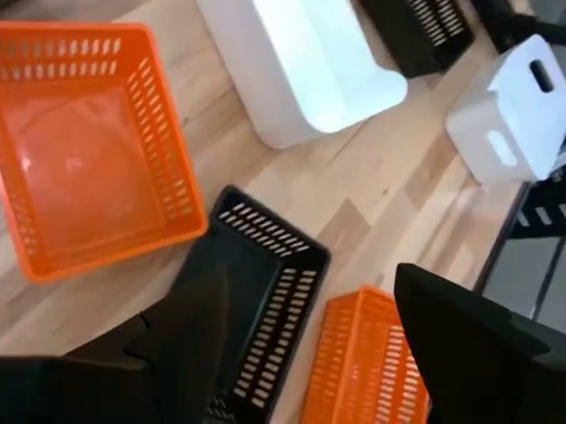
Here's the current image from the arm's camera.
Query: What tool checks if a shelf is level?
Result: A spirit level
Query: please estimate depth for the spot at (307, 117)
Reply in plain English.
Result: 30.1 centimeters or so.
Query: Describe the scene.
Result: Several plastic baskets and bins in different colours sit on a light wooden surface. Dark gripper fingers reach in from the bottom of the view. The background at the upper right is blurry and cluttered.
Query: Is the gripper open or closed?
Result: The gripper is open.
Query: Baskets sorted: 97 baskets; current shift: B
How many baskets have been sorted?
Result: 97 baskets
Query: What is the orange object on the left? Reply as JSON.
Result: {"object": "plastic basket"}
